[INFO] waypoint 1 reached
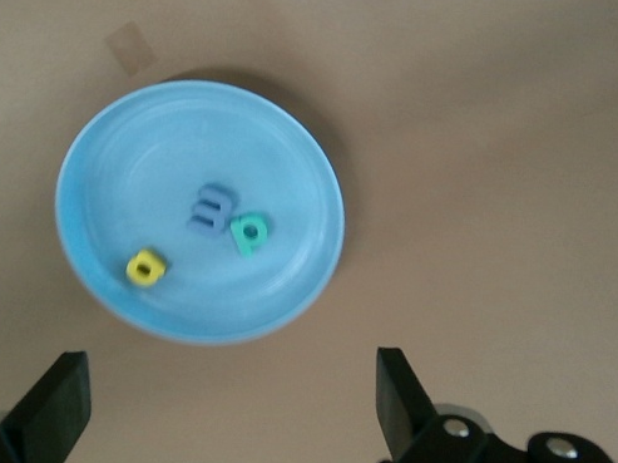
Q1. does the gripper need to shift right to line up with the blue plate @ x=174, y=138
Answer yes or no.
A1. No.

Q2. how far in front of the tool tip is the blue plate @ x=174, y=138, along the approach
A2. Roughly 17.5 cm.

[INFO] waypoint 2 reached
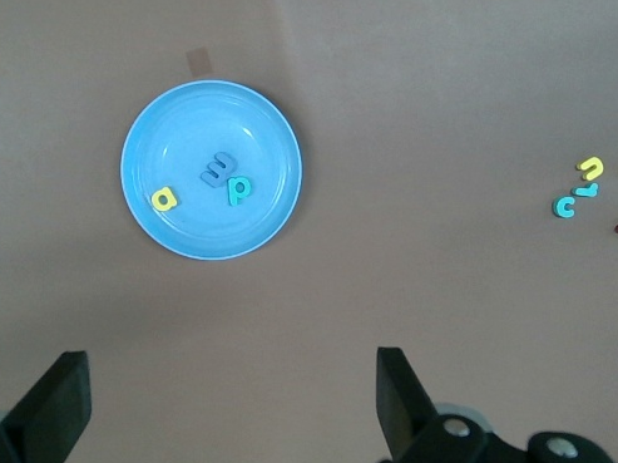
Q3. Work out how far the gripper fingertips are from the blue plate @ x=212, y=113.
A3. Roughly 40.6 cm.

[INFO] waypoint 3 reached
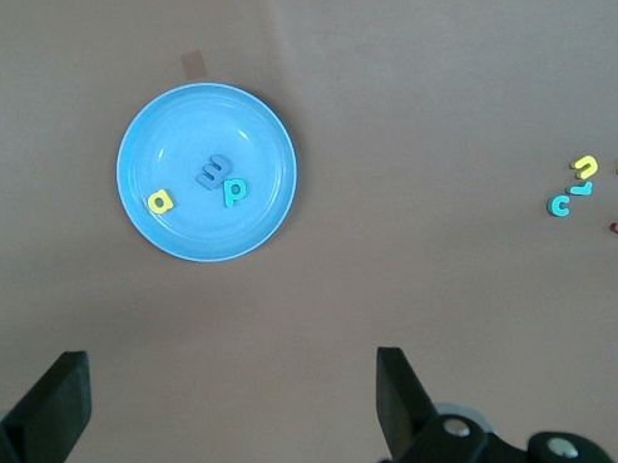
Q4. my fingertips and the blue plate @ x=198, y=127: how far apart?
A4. Roughly 40.8 cm.

